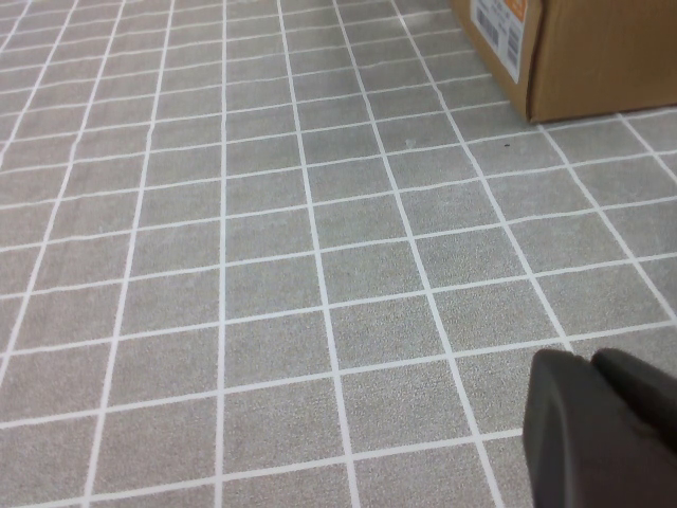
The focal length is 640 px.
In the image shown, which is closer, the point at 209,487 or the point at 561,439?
the point at 561,439

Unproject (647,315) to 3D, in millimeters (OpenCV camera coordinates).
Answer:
(133, 20, 275)

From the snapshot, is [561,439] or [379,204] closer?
[561,439]

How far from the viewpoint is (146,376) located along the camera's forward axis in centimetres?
27.6

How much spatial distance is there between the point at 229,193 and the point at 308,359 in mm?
135

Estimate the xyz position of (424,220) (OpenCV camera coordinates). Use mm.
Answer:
(47, -25, 335)

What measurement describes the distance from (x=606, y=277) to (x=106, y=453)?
227 millimetres

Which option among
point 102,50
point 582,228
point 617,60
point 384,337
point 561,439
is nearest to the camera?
point 561,439

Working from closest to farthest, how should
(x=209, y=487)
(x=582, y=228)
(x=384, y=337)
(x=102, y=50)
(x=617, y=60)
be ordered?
(x=209, y=487) < (x=384, y=337) < (x=582, y=228) < (x=617, y=60) < (x=102, y=50)

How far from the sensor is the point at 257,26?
539 millimetres

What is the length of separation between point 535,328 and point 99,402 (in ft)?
0.610

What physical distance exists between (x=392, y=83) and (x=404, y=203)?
0.137 meters

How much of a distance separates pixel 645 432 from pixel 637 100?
354mm

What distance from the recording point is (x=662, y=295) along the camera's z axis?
28.3 cm

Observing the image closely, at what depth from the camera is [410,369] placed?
0.266 metres

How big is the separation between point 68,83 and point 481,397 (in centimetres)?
40.0

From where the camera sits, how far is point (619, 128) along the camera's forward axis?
1.248 ft

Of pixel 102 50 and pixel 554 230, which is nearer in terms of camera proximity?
pixel 554 230

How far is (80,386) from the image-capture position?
0.275m

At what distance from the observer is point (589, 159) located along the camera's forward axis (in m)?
0.361

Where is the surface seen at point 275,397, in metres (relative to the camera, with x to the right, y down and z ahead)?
(-0.024, 0.053, 0.262)

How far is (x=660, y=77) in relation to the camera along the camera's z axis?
1.230 feet

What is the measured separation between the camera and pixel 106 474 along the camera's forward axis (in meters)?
0.243
